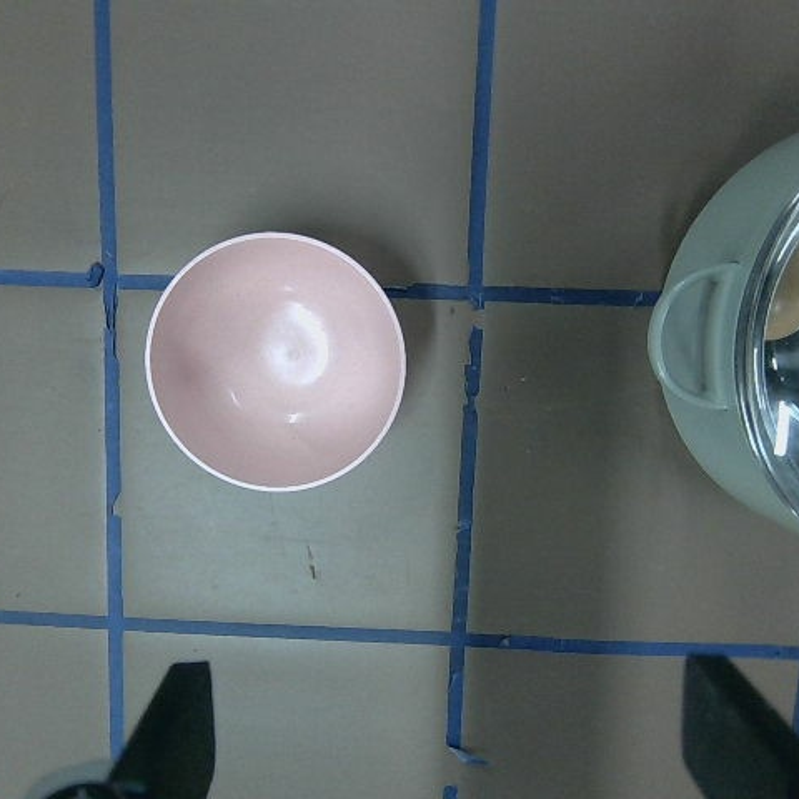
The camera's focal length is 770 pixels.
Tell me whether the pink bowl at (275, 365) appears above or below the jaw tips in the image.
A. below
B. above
B.

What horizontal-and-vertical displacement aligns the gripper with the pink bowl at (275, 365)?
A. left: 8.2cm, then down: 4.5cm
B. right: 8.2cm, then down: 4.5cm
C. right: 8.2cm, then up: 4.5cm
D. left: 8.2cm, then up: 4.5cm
D.

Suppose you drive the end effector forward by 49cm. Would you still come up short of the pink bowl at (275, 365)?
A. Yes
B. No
B.

